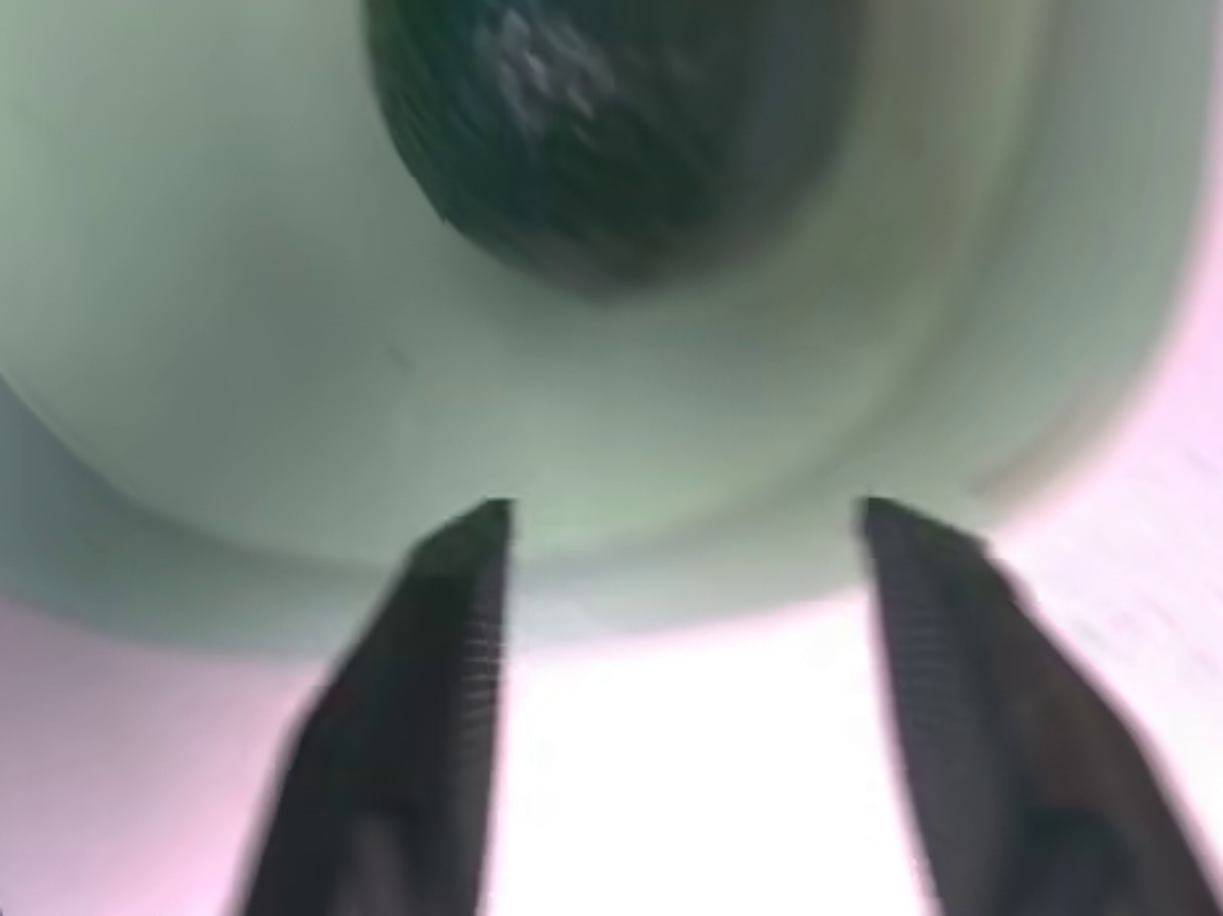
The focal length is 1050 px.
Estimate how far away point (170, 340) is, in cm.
15.0
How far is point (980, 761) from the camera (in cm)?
8.6
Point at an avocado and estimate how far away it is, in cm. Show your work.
Location: (610, 64)
Edges: (371, 67), (848, 67)
Size in the image = 848 - 371 = 477 px
Real size ~ 6.4 cm
Distance = focal length * real size / size in the image = 1050 * 6.4 / 477 = 14.1 cm
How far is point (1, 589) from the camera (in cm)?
15.9
